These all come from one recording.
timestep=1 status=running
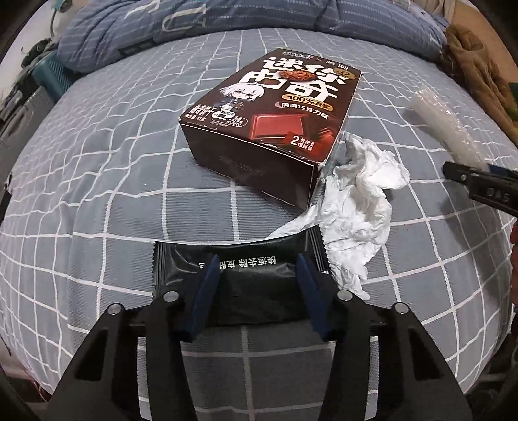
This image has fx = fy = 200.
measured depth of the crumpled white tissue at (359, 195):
11.4 centimeters.
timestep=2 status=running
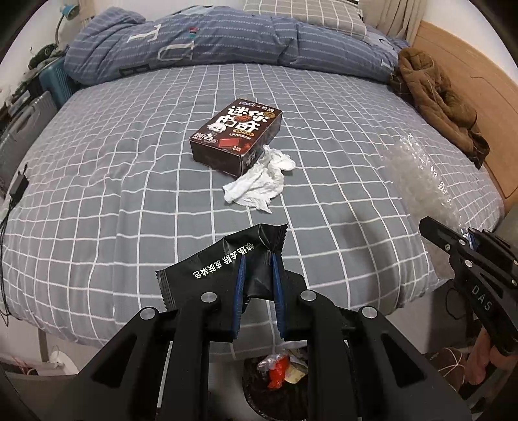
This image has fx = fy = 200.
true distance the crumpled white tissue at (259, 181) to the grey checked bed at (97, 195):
26.6 centimeters.
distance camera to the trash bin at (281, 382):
46.3 centimeters.
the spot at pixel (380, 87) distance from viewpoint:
70.6 centimeters.
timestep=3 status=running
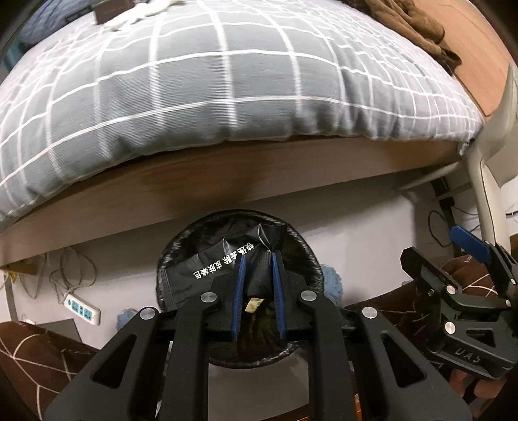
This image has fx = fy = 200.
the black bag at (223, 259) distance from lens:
12.1 centimeters.
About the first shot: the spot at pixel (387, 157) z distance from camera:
12.1 centimeters.
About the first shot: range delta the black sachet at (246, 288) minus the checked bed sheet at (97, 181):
-4.5 centimeters.
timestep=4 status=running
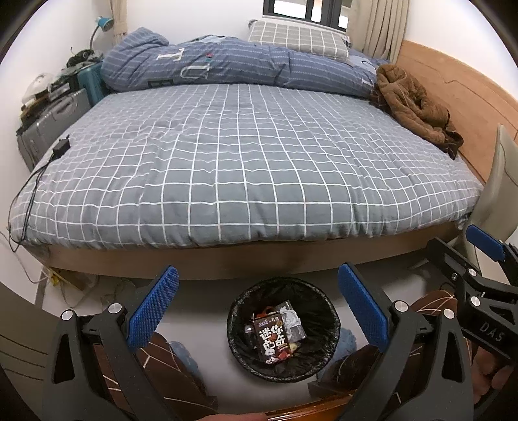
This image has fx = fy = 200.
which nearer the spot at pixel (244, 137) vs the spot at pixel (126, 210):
The spot at pixel (126, 210).
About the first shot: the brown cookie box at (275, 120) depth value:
9.7 centimeters.
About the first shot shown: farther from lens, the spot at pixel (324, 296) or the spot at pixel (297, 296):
The spot at pixel (297, 296).
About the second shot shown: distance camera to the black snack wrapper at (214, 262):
11.9 centimeters.
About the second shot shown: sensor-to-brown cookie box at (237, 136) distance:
26.9 centimeters.
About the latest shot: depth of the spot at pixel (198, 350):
42.2 centimeters.
